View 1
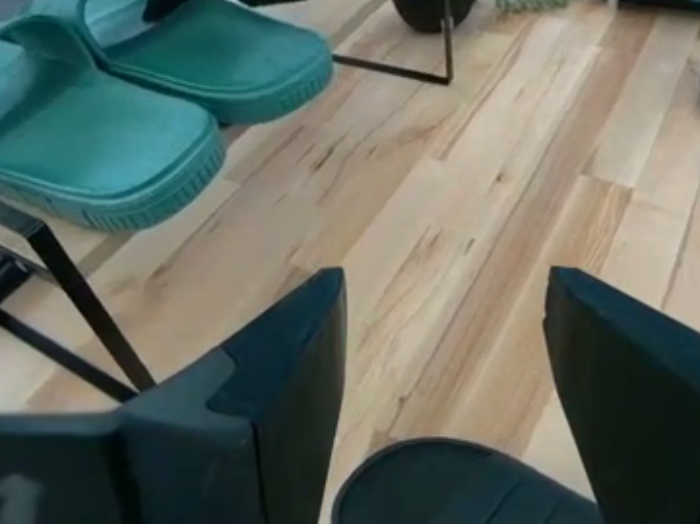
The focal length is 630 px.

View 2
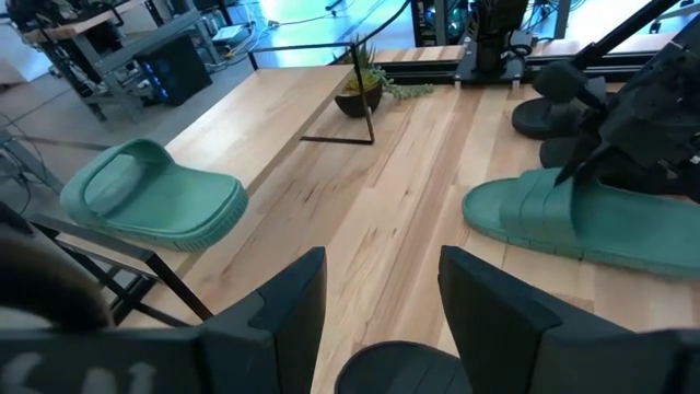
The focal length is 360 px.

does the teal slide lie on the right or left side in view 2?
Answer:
Left.
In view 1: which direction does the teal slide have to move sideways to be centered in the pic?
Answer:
Right.
